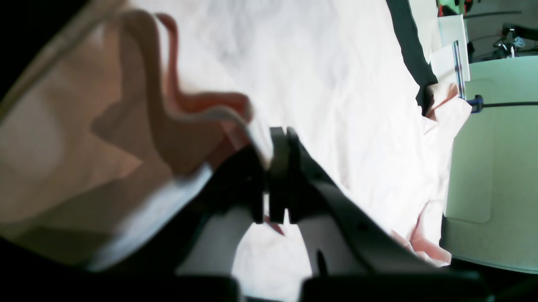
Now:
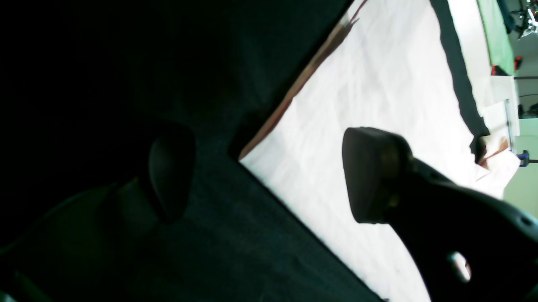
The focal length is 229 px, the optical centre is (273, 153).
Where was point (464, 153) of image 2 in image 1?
[411, 106]
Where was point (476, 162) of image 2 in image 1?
[423, 114]
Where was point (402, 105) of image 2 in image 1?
[324, 56]
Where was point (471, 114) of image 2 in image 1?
[417, 62]
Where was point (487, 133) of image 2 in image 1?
[435, 81]
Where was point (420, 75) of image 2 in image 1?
[347, 13]
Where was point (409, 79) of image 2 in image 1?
[330, 19]
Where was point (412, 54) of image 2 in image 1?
out of view
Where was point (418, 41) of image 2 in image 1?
out of view
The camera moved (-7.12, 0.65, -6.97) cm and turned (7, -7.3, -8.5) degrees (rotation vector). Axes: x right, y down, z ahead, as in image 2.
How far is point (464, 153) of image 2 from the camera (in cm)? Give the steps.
Same point in image 1: (411, 106)
Lens distortion: small
Without the rotation = (411, 106) rotated by (-7, 7.3, 8.5) degrees = (456, 156)
Shift in x = 456 − 464 = -8 px, too small to triangulate
Depth ≈ 40.1 cm
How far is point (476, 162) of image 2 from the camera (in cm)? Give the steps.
Same point in image 1: (423, 114)
Lens distortion: small
Without the rotation = (423, 114) rotated by (-7, 7.3, 8.5) degrees = (470, 167)
Shift in x = 470 − 476 = -6 px, too small to triangulate
Depth ≈ 44.8 cm
